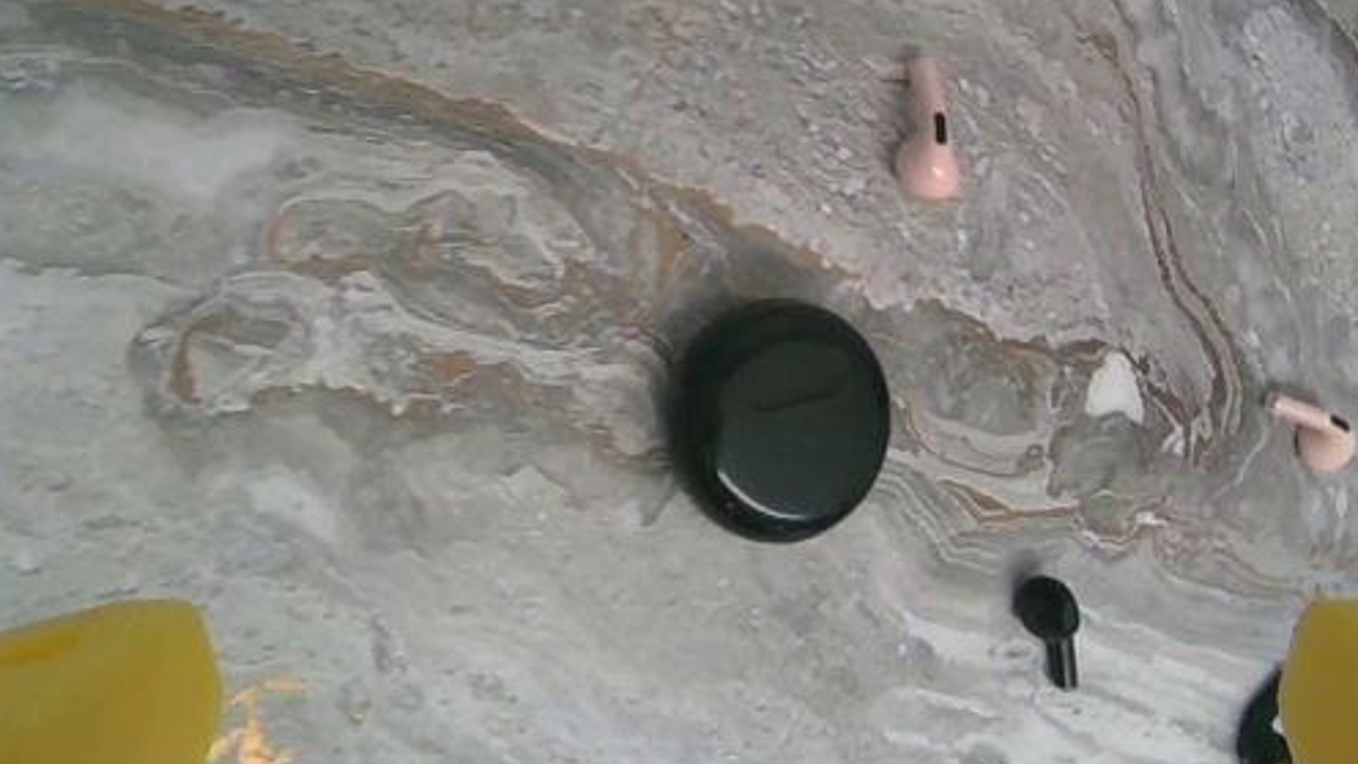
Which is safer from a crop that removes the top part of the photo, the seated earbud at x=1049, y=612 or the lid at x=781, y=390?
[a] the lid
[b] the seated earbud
[b] the seated earbud
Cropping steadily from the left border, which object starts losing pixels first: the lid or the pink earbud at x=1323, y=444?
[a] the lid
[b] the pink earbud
[a] the lid
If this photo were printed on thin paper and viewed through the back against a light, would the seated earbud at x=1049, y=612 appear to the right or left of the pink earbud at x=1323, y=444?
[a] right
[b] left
[a] right
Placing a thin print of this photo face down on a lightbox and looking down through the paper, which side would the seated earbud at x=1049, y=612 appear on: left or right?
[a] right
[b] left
[b] left
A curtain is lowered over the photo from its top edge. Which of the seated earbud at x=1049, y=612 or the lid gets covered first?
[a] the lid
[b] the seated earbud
[a] the lid
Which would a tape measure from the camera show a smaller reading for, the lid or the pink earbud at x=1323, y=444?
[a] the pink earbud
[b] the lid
[b] the lid
